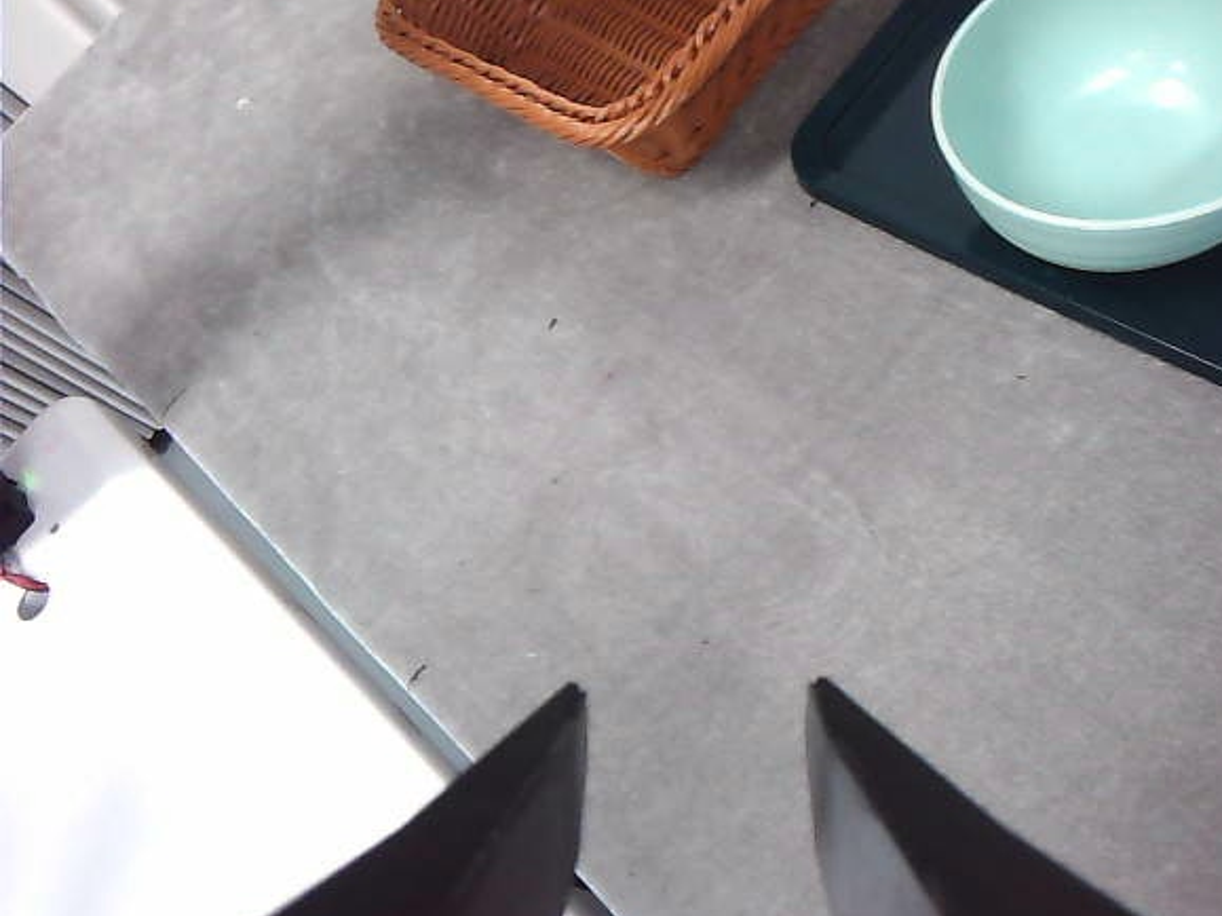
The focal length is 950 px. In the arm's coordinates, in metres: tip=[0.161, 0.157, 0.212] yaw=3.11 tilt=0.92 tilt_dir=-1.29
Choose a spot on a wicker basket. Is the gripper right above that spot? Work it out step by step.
Wicker basket: pixel (667, 81)
Where the gripper would land: (935, 874)
Error right in the picture: about -0.057 m
Error up in the picture: about 0.271 m
Picture right, in the arm's axes = (cos(yaw), sin(yaw)) = (cos(3.11), sin(3.11)) = (-1.000, 0.032)
Picture up, in the arm's axes = (-sin(yaw), cos(yaw)) = (-0.032, -1.000)
Move = error right * picture right + error up * picture up = -0.057 * (-1.000, 0.032) + 0.271 * (-0.032, -1.000) = (0.048, -0.273) m
Target = tip + move = (0.161, 0.157) + (0.048, -0.273) = (0.209, -0.116) m
Length of the move = sqrt(0.048^2 + (-0.273)^2) = 0.277 m
Lined up (within 0.02 m)? 0.277 >= 0.02, so no
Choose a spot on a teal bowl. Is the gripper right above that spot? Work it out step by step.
Teal bowl: pixel (1123, 123)
Where the gripper would land: (935, 874)
Error right in the picture: about 0.098 m
Error up in the picture: about 0.252 m
Picture right, in the arm's axes = (cos(yaw), sin(yaw)) = (cos(3.11), sin(3.11)) = (-1.000, 0.032)
Picture up, in the arm's axes = (-sin(yaw), cos(yaw)) = (-0.032, -1.000)
Move = error right * picture right + error up * picture up = 0.098 * (-1.000, 0.032) + 0.252 * (-0.032, -1.000) = (-0.106, -0.249) m
Target = tip + move = (0.161, 0.157) + (-0.106, -0.249) = (0.055, -0.092) m
Length of the move = sqrt((-0.106)^2 + (-0.249)^2) = 0.271 m
Lined up (within 0.02 m)? 0.271 >= 0.02, so no
